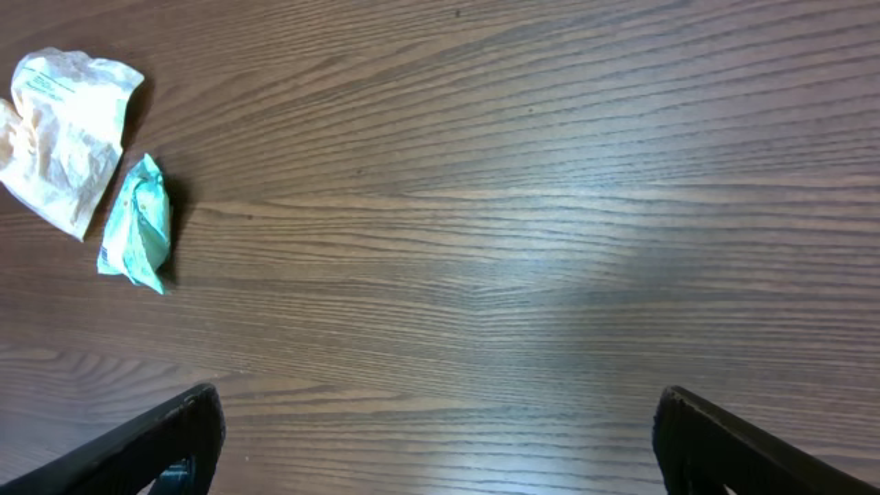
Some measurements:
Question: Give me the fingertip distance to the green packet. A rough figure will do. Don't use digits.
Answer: forty-three centimetres

